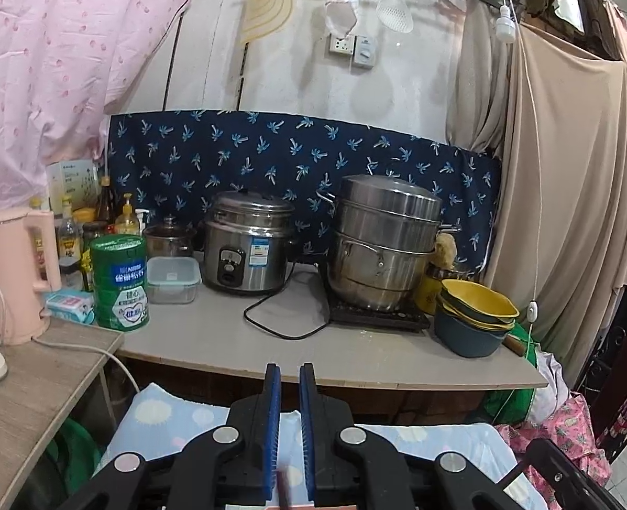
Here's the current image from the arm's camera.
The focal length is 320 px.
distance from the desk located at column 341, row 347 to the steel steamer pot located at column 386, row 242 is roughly 10.3 inches
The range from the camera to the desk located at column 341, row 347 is 27.6 inches.
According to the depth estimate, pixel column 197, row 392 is 24.0 inches from the camera.
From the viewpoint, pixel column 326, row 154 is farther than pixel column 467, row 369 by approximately 13.4 inches.
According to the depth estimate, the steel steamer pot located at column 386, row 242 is 29.2 inches from the camera.
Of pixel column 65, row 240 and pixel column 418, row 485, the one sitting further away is pixel column 65, row 240.
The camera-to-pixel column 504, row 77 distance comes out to 35.9 inches.
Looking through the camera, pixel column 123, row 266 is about 21.4 inches away.
